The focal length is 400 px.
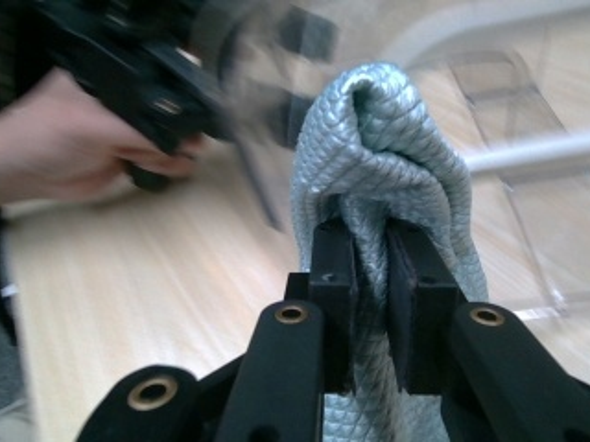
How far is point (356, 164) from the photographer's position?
84 millimetres

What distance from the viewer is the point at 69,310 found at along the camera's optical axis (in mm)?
230

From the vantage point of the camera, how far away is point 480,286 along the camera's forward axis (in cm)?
10.9

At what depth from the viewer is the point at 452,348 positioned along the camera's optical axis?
0.205ft

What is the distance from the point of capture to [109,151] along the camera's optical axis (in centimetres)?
21.0

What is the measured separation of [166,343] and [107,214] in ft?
0.387

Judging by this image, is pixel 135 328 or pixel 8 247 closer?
pixel 135 328

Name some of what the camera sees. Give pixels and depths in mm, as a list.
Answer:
- organizer (572, 231): 186 mm
- cloth (378, 139): 83 mm

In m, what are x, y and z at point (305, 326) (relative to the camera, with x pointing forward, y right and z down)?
(0.064, 0.002, 0.017)

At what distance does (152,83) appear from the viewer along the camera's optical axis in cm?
16.1

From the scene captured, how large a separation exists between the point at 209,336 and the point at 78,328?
76 mm

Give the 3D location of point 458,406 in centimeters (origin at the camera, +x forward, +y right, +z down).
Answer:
(6.4, 2.7, 3.0)

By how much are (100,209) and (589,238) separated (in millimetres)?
292

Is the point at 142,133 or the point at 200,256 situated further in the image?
the point at 200,256

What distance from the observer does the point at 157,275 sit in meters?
0.231

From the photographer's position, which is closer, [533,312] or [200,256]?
[533,312]

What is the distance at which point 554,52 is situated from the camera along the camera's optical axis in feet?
0.938

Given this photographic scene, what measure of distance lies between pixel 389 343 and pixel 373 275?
1.5 centimetres
